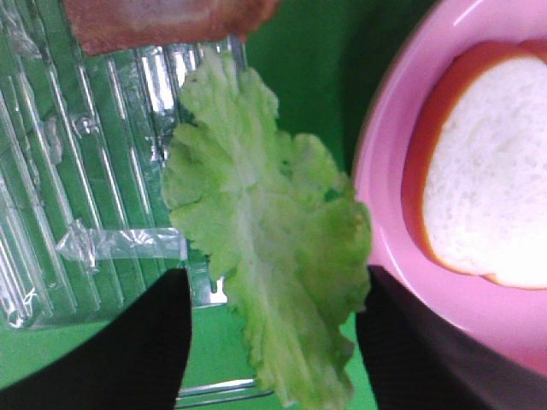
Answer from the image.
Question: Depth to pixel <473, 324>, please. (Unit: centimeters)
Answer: Looks like 20.4 centimeters.

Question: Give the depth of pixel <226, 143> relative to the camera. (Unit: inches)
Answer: Approximately 5.3 inches.

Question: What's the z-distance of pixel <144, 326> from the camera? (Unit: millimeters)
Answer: I'd estimate 86 millimeters.

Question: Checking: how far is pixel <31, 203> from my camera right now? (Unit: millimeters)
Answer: It's about 178 millimeters away.

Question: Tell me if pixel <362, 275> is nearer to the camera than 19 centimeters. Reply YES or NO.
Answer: YES.

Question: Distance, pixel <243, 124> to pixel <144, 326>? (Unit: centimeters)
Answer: Straight line: 5.6 centimeters.

